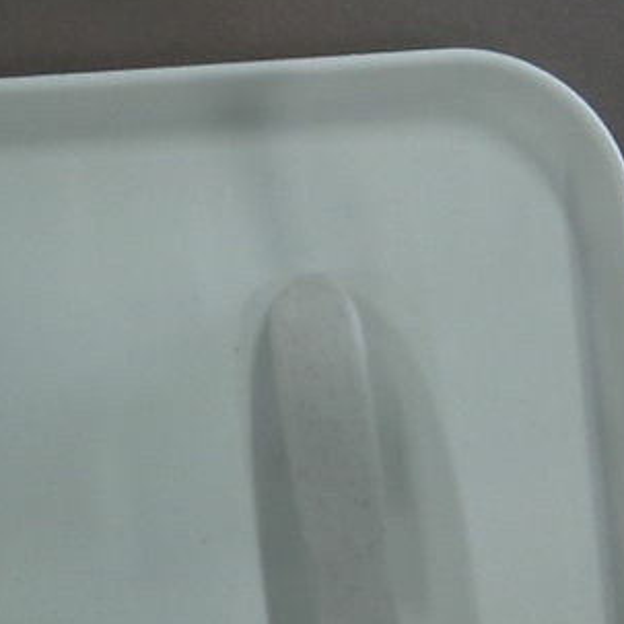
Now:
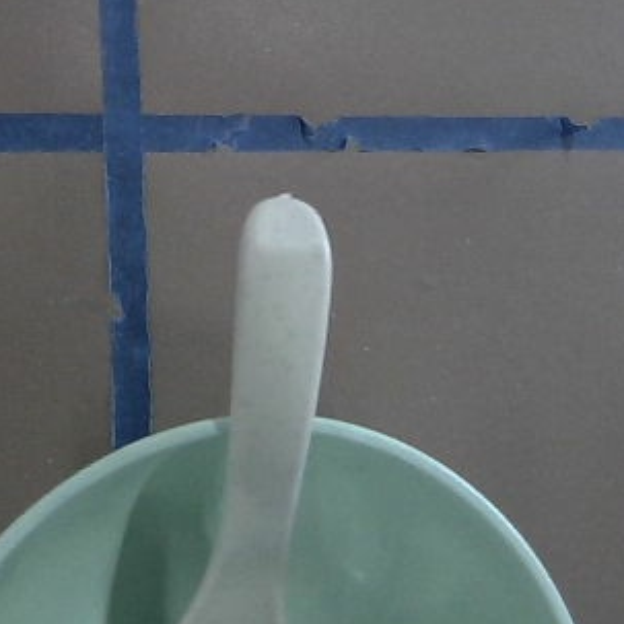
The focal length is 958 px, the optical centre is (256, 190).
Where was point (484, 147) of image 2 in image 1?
out of view
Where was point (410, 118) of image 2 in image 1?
out of view
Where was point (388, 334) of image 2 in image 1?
out of view
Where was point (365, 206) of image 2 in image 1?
out of view
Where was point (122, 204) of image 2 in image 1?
out of view
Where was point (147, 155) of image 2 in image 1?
out of view
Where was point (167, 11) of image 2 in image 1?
out of view
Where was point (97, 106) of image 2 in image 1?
out of view
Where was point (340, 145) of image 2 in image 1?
out of view
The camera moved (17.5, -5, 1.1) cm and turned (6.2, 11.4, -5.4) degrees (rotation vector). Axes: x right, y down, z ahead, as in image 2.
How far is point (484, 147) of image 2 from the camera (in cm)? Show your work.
Same point in image 1: out of view, so can't triangulate
Estimated depth ~ 26.2 cm
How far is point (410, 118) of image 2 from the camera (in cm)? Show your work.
Same point in image 1: out of view, so can't triangulate
Estimated depth ~ 25.8 cm
